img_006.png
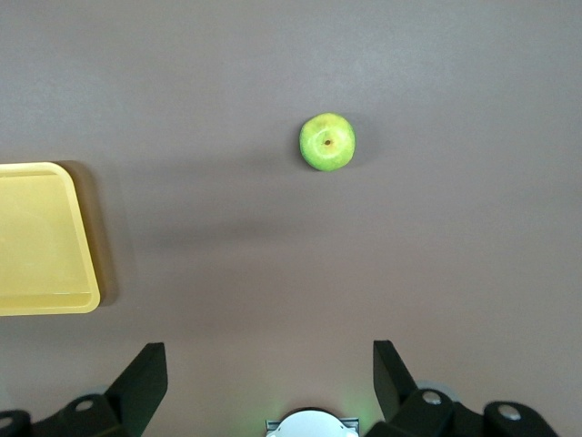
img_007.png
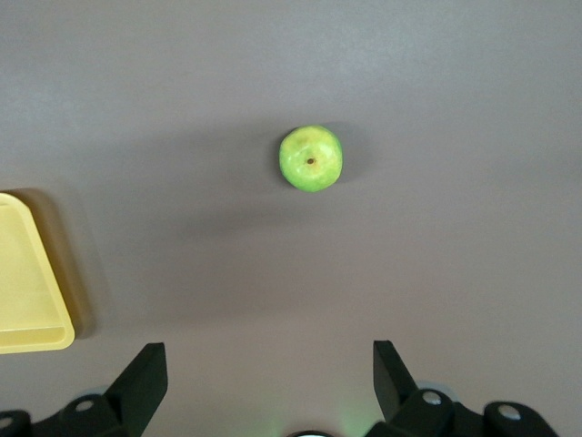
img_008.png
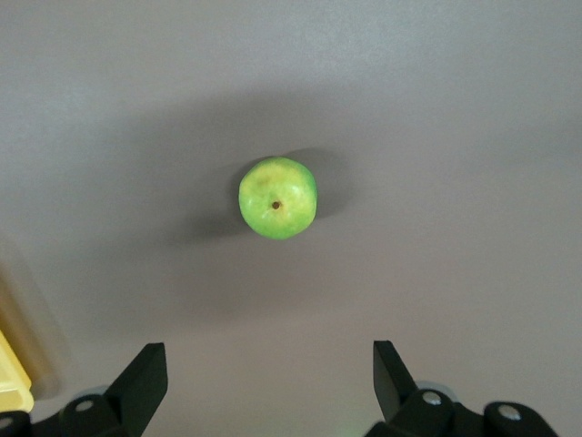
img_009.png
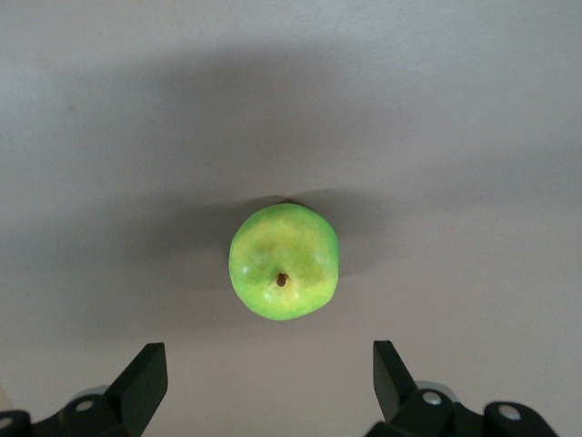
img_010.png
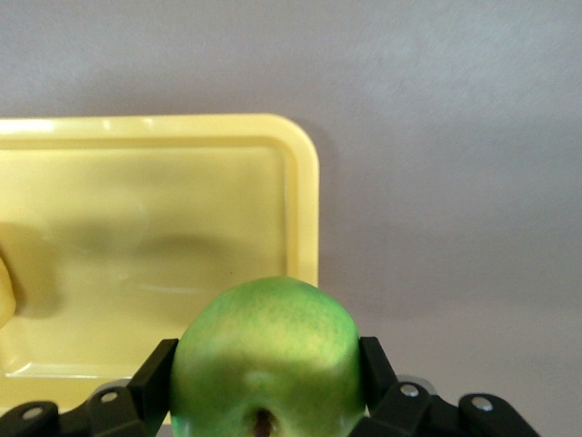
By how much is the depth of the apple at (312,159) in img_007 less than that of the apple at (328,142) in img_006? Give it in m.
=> 0.062 metres
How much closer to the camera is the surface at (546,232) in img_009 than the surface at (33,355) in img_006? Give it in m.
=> 0.396 metres
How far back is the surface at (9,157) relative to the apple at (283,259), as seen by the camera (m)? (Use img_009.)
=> 0.044 metres
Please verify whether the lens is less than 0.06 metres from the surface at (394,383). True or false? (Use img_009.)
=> false
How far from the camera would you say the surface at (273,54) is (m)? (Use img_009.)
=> 0.232 metres
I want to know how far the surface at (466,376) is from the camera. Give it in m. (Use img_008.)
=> 0.500 metres
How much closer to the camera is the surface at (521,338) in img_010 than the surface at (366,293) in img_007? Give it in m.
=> 0.244 metres
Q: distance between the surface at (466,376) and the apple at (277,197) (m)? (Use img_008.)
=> 0.397 metres
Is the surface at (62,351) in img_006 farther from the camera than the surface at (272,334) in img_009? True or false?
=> true
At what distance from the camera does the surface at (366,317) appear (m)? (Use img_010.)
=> 0.303 metres
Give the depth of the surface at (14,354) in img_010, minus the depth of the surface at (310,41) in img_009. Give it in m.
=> 0.091 metres
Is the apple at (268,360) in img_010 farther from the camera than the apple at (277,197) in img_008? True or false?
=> false
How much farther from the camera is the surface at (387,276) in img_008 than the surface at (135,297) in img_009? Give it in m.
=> 0.113 metres
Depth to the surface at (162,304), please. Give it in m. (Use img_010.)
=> 0.303 metres
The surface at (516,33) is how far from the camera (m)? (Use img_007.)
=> 0.417 metres
